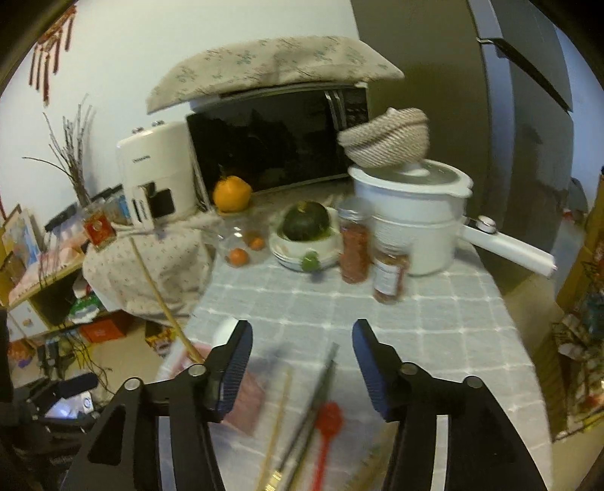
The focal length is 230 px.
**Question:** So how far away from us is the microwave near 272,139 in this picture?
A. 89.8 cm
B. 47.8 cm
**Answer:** B

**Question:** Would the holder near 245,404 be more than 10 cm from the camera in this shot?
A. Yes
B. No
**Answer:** A

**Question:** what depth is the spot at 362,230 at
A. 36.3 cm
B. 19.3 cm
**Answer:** A

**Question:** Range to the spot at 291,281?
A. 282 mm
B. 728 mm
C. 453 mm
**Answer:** C

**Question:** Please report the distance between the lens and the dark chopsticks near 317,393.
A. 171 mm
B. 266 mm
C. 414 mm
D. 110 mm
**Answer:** B

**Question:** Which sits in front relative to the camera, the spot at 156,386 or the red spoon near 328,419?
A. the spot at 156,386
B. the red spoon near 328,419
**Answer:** A

